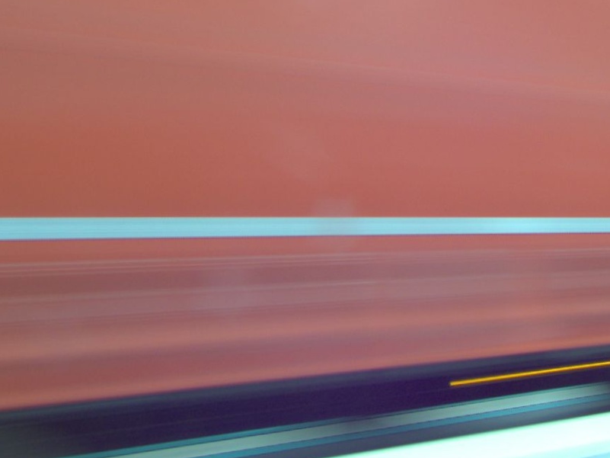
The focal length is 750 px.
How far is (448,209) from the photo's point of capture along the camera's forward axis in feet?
7.45

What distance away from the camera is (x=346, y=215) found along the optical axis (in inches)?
86.0

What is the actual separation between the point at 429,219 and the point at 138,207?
0.82 metres

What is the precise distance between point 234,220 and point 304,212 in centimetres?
20

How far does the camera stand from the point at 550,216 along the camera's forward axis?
243 cm

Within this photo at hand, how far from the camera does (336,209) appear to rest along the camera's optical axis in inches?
86.2

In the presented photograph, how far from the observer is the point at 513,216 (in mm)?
2359

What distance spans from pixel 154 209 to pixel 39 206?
26 cm

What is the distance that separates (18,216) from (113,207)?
0.67ft

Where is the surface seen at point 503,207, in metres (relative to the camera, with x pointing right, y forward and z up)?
(0.64, 2.35, 0.07)

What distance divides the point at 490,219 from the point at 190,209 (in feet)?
3.03

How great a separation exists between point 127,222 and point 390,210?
0.72 meters

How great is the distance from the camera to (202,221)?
2047 mm

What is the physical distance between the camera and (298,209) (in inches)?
84.9

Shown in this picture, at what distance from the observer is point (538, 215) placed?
2409 mm

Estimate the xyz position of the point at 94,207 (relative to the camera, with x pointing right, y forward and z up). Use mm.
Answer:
(-502, 1978, 56)

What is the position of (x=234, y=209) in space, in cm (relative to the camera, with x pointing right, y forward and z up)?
(-18, 206, 5)

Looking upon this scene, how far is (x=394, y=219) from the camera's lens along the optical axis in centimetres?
222
